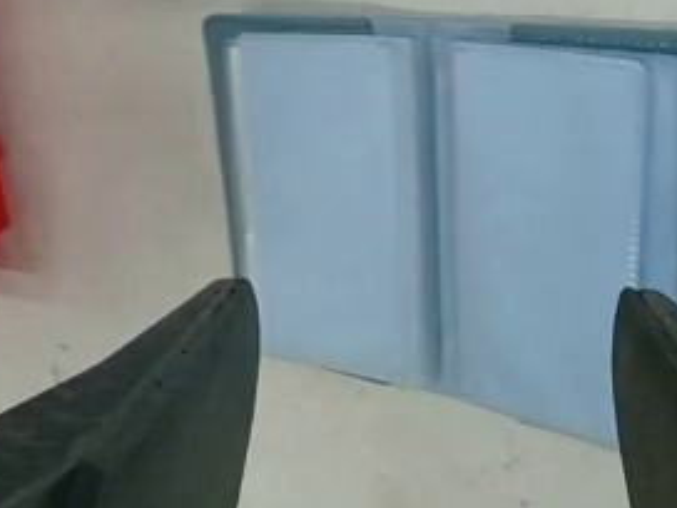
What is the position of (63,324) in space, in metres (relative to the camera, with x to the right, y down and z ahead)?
(-0.105, 0.027, 0.433)

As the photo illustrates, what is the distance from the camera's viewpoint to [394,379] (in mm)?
307

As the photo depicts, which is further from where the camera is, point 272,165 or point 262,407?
point 262,407

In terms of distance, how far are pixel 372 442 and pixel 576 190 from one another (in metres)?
0.119

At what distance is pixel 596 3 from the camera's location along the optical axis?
242 mm

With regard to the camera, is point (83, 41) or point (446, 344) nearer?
point (446, 344)

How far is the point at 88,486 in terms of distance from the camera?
8.3 centimetres

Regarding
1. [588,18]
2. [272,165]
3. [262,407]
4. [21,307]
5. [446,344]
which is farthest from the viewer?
[21,307]

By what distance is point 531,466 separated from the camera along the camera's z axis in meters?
0.294

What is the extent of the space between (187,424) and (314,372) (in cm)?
23.2

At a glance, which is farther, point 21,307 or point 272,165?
point 21,307

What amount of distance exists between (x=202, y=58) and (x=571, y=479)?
167 mm

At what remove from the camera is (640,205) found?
0.238 metres

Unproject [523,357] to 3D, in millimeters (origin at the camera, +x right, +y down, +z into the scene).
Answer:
(47, 26, 272)

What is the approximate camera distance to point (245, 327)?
0.140 m

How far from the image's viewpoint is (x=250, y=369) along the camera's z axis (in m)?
0.143

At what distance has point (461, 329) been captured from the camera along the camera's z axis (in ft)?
0.934

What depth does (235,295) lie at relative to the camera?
5.46 inches

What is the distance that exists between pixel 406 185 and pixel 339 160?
23 mm

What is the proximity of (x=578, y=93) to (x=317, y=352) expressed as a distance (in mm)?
121

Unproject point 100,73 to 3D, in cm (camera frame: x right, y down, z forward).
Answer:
(-8.0, -6.2, 37.5)

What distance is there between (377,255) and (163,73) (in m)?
0.105

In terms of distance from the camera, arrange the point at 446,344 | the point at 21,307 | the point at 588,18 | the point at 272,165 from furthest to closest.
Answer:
the point at 21,307
the point at 272,165
the point at 446,344
the point at 588,18
